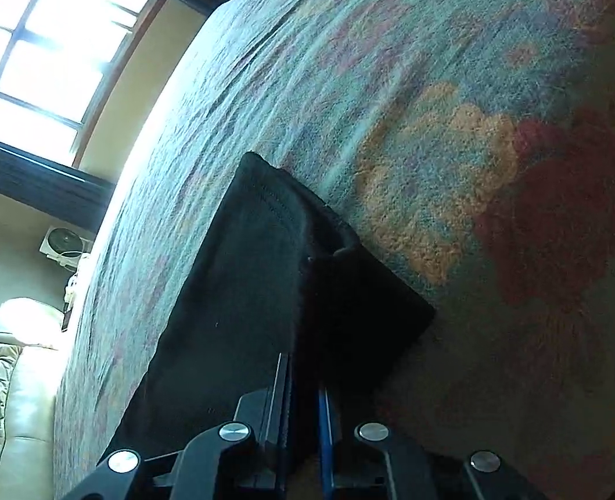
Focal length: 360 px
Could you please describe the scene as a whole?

A dark, partly folded cloth item rests on a patterned textile surface in an indoor room, with a black gripper reaching in from the bottom edge. A bright window appears at the upper left, and a white device and a cream-coloured padded item are visible along the left side. The view is tilted.

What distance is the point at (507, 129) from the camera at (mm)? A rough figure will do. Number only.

102

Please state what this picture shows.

The picture shows a piece of black fabric lying partly folded on a colourful patterned surface, with the dark jaws of a gripper in front of it.

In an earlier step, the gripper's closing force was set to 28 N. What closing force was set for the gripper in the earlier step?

The closing force was set to 28 N.

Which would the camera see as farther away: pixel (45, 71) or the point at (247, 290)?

pixel (45, 71)

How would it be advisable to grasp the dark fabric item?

Pinch a raised fold gently.

